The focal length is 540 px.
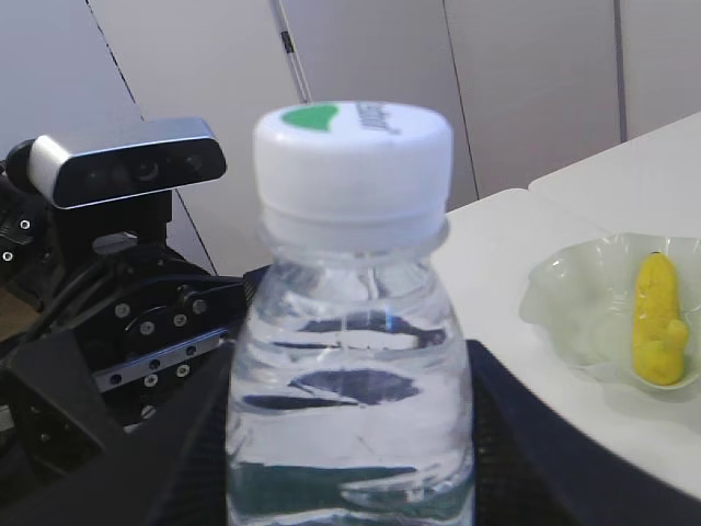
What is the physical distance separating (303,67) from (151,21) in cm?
33.5

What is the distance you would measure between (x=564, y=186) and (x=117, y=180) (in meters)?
0.78

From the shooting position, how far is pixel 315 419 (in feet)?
0.31

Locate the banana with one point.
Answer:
[659, 320]

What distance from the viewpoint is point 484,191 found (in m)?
1.55

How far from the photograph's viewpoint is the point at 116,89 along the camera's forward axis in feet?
4.03

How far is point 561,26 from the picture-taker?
140.6cm

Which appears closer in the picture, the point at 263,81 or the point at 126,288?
the point at 126,288

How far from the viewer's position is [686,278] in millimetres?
555

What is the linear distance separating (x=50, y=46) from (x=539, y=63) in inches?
46.02

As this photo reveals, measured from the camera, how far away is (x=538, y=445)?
0.252ft

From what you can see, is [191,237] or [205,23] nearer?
[205,23]

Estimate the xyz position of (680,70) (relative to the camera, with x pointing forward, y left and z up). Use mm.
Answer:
(1325, -802, 420)

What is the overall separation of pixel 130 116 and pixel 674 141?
1.11 metres

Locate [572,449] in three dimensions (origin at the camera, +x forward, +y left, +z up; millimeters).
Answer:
(76, -31, -29)

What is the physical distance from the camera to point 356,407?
95 mm

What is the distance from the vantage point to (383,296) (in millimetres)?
95

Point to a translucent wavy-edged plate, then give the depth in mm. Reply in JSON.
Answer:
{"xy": [570, 308], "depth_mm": 588}
